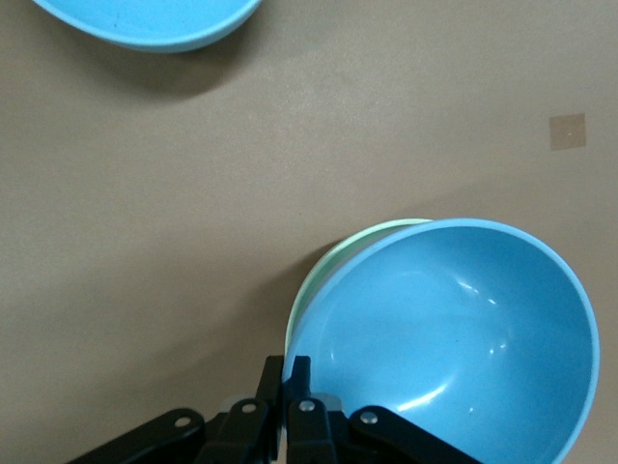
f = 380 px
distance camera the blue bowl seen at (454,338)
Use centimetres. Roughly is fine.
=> 18
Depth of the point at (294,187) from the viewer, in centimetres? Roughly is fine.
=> 24
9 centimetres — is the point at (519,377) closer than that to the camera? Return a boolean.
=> false
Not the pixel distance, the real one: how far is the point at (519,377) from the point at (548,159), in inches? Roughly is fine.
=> 7
